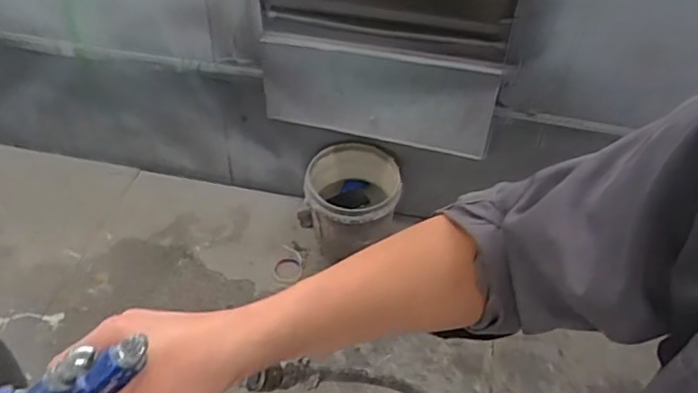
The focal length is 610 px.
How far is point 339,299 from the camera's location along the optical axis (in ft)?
1.368

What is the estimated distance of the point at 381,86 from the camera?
5.417ft

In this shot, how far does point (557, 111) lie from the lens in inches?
67.80

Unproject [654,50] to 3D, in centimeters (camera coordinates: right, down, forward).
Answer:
(82.1, -39.1, 164.3)

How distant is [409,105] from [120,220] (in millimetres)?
983

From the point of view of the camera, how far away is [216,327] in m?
0.385

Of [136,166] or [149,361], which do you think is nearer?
[149,361]

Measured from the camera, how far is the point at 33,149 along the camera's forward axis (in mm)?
2184

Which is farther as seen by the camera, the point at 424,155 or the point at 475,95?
the point at 424,155

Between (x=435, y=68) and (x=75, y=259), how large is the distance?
3.996ft

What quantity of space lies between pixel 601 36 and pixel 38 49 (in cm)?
170.9

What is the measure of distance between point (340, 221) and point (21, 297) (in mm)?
1000

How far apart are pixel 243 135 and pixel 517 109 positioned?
0.883m

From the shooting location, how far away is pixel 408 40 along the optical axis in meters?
1.582

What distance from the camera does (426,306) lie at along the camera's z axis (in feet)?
1.451

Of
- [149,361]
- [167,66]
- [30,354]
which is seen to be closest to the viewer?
[149,361]

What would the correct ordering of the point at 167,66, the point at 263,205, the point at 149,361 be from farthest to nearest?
the point at 263,205 > the point at 167,66 > the point at 149,361

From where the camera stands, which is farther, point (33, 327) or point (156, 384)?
point (33, 327)

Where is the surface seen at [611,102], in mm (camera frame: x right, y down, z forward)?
(739, -265, 1718)

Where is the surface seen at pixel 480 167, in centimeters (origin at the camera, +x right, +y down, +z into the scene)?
(43.5, -9.7, 202.6)

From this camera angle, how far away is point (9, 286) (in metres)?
1.853

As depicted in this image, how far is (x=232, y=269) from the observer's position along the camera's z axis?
193.0 cm

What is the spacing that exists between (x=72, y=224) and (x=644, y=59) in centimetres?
172.8
